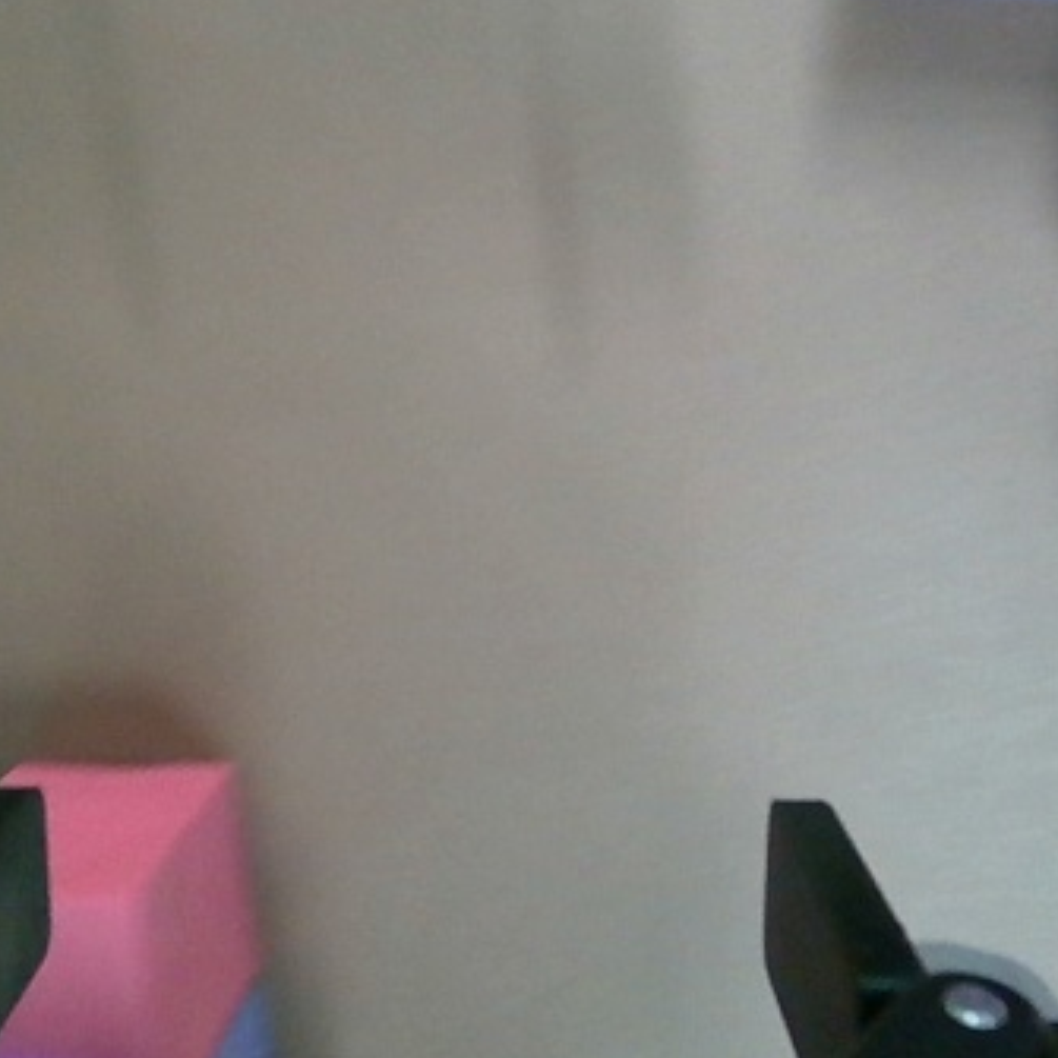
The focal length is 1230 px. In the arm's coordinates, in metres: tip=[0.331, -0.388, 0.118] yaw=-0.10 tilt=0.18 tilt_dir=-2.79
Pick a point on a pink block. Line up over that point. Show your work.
Pink block: at (108, 1046)
Going straight down, the gripper lands at: (529, 574)
Error right in the picture ≈ -0.070 m
Error up in the picture ≈ -0.070 m
Picture right, in the arm's axes = (cos(yaw), sin(yaw)) = (cos(-0.10), sin(-0.10)) = (0.995, -0.100)
Picture up, in the arm's axes = (-sin(yaw), cos(yaw)) = (0.100, 0.995)
Move = error right · picture right + error up · picture up = -0.070 · (0.995, -0.100) + (-0.070) · (0.100, 0.995) = (-0.077, -0.063) m
New position = tip + move = (0.331, -0.388) + (-0.077, -0.063) = (0.254, -0.451) m
Length of the move = √((-0.077)² + (-0.063)²) = 0.099 m
Lined up before moving (within 0.02 m)? 0.099 ≥ 0.02, so no
